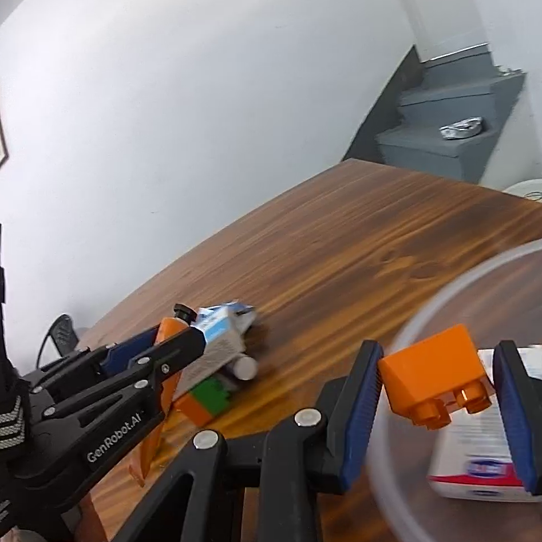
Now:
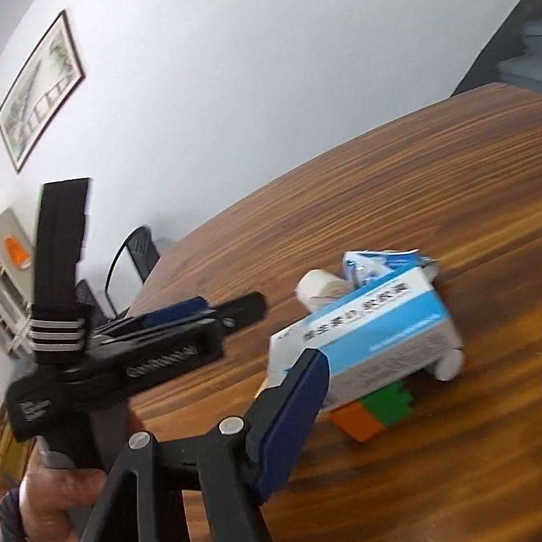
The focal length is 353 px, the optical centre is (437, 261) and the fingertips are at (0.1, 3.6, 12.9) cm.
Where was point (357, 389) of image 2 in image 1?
[186, 382]
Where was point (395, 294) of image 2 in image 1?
[209, 323]
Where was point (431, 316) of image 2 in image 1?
[220, 330]
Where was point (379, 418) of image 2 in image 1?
[207, 408]
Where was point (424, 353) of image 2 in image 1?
[220, 354]
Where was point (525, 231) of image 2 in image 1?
[321, 277]
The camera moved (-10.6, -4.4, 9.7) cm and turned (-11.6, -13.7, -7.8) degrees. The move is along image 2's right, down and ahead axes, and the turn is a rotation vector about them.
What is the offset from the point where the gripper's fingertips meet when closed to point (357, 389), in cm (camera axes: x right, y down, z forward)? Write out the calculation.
Match in image 1: (186, 382)
Lens distortion: too large to triangulate
Depth ≈ 16.9 cm
Right of the camera ≈ -4.0 cm
Down from the camera ≈ 6.6 cm
Offset = (right, down, depth) - fingertips = (-4.0, 6.6, 16.9) - (0.1, 3.6, 12.9) = (-4.1, 3.0, 4.0) cm
Between the fingers? no
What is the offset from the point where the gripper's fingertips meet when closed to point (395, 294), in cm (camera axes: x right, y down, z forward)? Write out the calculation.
Match in image 1: (209, 323)
Lens distortion: too large to triangulate
Depth ≈ 19.6 cm
Right of the camera = (x - centre x) × depth / focal length = (395 - 437) × 19.6 / 353 = -2.3 cm
Down from the camera = (y - centre y) × depth / focal length = (294 - 261) × 19.6 / 353 = 1.8 cm
Offset = (right, down, depth) - fingertips = (-2.3, 1.8, 19.6) - (0.1, 3.6, 12.9) = (-2.4, -1.8, 6.7) cm
Between the fingers? no
